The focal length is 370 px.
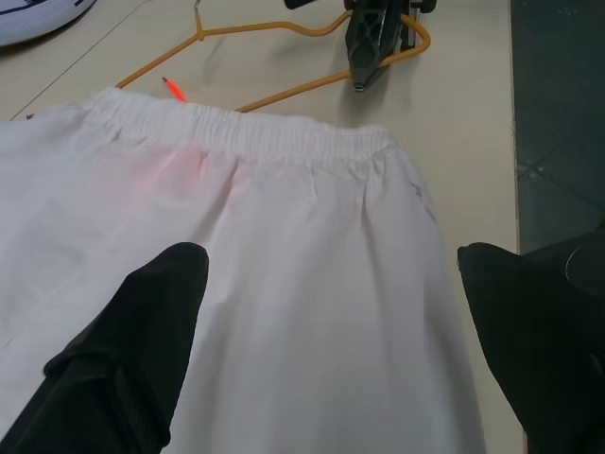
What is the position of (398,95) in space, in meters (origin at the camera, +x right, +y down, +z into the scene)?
(0.062, -0.086, 0.236)

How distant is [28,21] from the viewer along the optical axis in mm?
367

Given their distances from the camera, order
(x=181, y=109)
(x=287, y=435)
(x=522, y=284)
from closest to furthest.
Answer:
(x=522, y=284), (x=287, y=435), (x=181, y=109)

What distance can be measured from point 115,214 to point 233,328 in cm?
9.8

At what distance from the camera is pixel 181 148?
21.4 centimetres

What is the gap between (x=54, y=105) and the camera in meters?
0.292

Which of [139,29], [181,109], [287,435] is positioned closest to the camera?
[287,435]

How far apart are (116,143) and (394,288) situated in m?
0.183

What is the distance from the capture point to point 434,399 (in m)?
0.122

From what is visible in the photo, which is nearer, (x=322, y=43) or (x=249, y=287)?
(x=249, y=287)

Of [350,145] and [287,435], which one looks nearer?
[287,435]

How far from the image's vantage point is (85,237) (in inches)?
7.56

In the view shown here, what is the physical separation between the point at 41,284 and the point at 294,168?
0.138 metres

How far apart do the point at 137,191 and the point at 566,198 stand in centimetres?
110.3

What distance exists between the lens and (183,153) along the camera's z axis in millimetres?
211

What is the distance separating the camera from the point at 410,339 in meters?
0.135

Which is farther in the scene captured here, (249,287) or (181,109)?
(181,109)

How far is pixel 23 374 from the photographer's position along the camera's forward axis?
0.158m

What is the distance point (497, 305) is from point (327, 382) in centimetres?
7.3

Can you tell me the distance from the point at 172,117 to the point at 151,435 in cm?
19.8

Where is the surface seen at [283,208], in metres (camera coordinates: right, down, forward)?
(-0.009, -0.010, 0.181)

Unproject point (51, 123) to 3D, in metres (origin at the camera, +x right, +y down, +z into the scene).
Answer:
(-0.159, -0.067, 0.234)

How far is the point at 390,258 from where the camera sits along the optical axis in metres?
0.155
